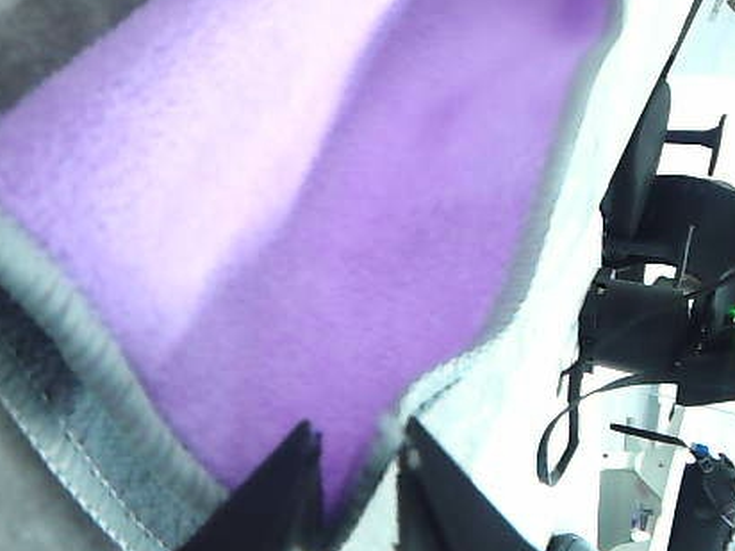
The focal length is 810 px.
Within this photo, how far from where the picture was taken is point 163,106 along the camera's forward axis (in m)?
0.117

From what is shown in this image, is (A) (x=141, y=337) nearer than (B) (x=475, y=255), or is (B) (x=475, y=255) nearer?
(A) (x=141, y=337)

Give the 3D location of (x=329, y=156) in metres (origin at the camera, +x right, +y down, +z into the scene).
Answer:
(-0.008, -0.024, 0.159)

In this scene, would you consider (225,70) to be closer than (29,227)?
No

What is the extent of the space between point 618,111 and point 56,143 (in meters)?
0.470

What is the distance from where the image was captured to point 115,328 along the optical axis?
0.108m

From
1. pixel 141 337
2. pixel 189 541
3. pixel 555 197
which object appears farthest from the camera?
pixel 555 197

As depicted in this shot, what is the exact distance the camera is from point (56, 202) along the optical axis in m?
0.101

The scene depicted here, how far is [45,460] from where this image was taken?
127 millimetres

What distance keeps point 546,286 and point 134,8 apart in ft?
1.101

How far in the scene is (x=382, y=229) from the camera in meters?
0.155

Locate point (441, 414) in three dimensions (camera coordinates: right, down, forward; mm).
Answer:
(29, 55, 321)

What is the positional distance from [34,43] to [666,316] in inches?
18.73

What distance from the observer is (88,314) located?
10.3 centimetres

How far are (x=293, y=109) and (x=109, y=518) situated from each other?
0.077 m

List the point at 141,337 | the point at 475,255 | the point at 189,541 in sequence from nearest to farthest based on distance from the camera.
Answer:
the point at 189,541, the point at 141,337, the point at 475,255

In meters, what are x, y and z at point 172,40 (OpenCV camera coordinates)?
(-0.029, -0.035, 0.120)

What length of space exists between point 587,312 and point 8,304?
0.473 m

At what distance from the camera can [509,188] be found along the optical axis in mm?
174

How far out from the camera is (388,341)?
13.8 cm

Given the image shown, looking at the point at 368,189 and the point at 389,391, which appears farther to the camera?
the point at 368,189

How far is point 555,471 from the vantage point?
0.534m

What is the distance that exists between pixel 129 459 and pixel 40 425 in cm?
1.5
